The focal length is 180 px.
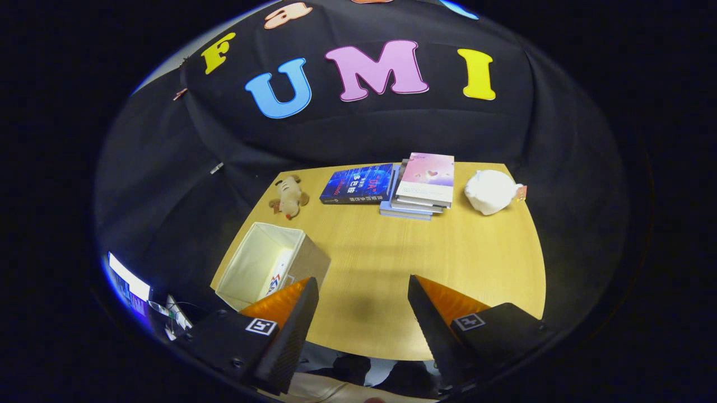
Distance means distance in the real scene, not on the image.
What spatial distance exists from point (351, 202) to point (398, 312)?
43.6 centimetres

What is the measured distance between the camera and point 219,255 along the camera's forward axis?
84.1 cm

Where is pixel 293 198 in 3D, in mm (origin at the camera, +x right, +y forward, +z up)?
(-284, 704, 48)

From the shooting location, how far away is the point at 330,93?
0.602 meters

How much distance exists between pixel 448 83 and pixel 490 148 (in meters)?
0.396

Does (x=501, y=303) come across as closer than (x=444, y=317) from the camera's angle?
No

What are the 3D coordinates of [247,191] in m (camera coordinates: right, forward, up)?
(-0.798, 1.080, 0.139)

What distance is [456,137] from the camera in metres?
0.676

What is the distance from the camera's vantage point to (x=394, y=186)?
59.8cm

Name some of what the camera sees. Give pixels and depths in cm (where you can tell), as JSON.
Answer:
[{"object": "small plush toy", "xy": [289, 196], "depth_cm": 70.2}, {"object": "cream fabric storage box", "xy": [263, 257], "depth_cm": 50.5}, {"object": "lit screen", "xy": [130, 284]}, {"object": "dark blue book", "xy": [358, 183], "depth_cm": 65.0}, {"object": "wooden table", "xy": [448, 263], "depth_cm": 41.6}]

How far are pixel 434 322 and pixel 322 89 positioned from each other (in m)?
0.844

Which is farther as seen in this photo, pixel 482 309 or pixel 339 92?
pixel 339 92

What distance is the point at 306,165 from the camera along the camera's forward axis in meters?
0.980

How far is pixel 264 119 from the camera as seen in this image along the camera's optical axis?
72.9cm

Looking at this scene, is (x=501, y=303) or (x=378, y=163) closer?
(x=501, y=303)

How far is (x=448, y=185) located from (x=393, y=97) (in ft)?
1.479

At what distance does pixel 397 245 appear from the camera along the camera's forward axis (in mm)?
500

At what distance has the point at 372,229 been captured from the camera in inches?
22.20
